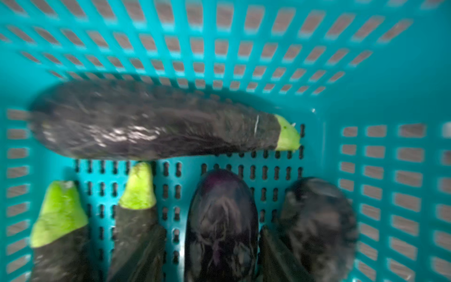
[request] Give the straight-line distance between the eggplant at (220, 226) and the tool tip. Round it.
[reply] Around 2 cm.
